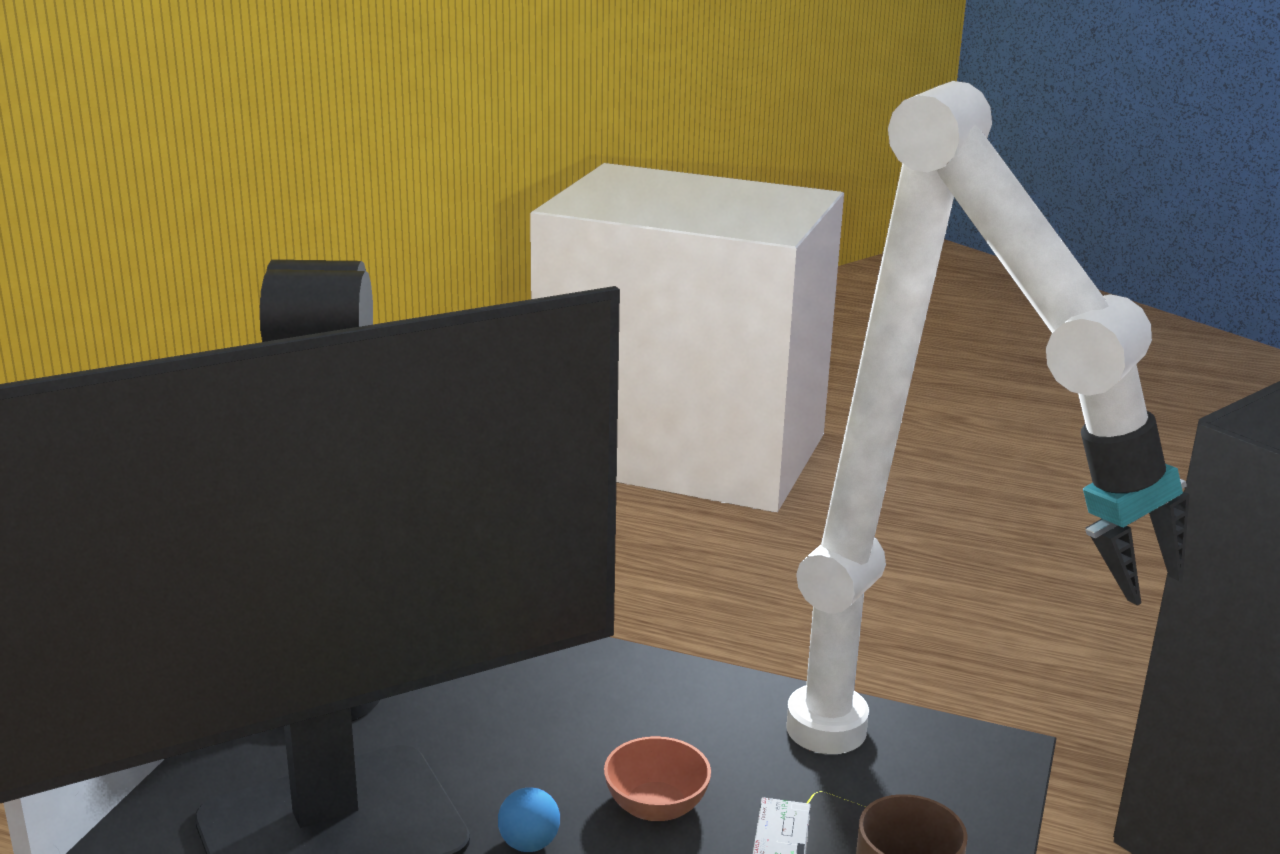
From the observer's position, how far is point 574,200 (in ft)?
11.523

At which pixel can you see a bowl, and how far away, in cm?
(657, 777), 142.3 cm

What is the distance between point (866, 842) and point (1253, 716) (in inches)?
49.56

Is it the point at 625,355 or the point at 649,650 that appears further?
the point at 625,355

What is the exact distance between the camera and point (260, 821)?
1.349 meters

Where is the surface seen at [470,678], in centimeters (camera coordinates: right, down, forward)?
(-18.1, 26.9, 157.5)

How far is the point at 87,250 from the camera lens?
3401mm

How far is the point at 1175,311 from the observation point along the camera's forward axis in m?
4.792

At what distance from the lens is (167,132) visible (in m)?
3.427

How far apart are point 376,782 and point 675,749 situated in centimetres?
28.7

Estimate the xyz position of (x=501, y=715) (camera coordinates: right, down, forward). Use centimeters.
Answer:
(-14.3, 29.7, 151.7)

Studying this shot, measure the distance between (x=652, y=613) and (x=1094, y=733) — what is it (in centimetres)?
91.5

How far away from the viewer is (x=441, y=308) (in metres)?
4.111

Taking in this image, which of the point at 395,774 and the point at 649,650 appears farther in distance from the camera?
the point at 649,650

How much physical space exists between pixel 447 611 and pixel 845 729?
16.69 inches

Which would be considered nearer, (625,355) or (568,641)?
(568,641)

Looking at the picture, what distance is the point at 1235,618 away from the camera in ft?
7.215

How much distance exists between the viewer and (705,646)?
9.867 ft
